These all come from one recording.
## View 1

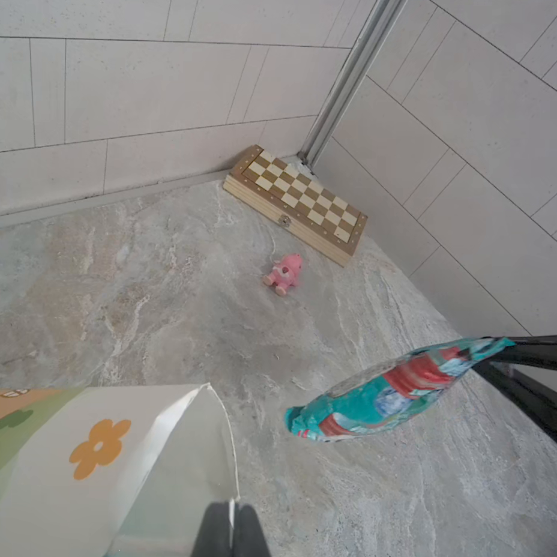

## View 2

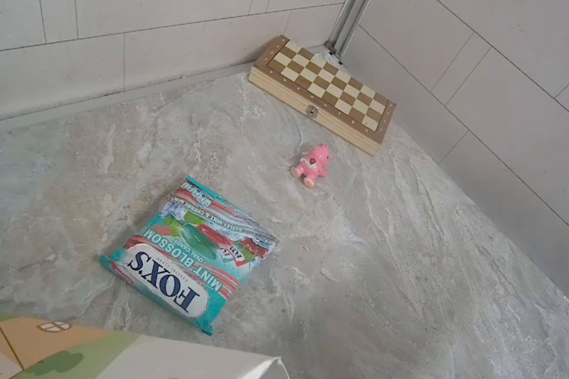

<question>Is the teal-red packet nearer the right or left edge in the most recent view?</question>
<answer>left</answer>
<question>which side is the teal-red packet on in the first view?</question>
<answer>right</answer>
